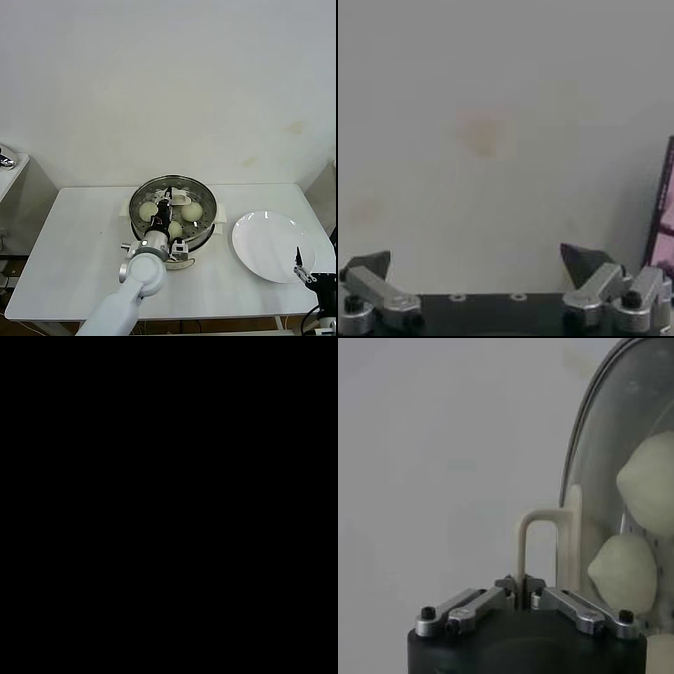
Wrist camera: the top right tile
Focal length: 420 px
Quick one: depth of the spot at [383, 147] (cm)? Around 67.2 cm.
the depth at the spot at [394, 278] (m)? I'd say 0.694 m.
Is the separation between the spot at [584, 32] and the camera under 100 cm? yes
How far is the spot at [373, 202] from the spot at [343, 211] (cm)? approx 4.9 cm
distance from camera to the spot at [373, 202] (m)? That's 0.673 m.
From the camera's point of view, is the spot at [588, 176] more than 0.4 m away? yes
